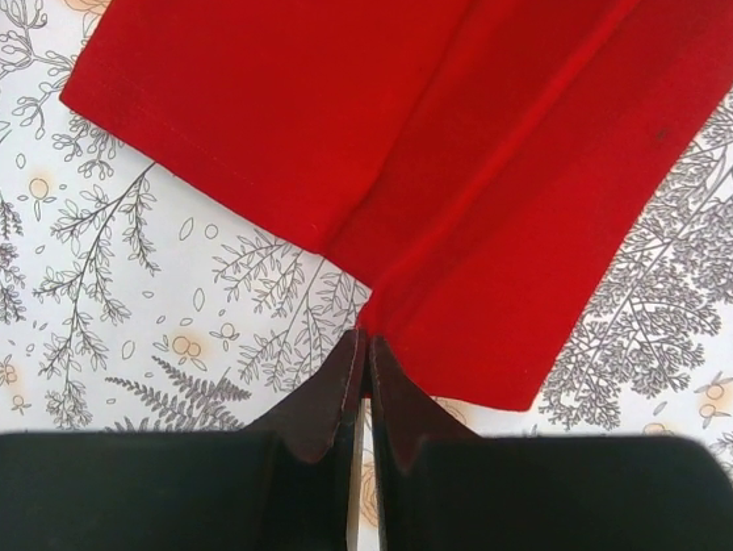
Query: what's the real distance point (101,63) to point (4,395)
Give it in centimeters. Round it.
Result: Around 17cm, point to point.
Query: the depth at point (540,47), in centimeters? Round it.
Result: Roughly 19cm.
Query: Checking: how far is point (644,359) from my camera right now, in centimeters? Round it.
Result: Point (644,359) sits about 22cm away.
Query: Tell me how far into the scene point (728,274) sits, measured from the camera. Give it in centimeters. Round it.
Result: It's 20cm away.
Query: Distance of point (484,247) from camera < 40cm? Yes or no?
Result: Yes
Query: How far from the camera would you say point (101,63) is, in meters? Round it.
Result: About 0.20m from the camera.
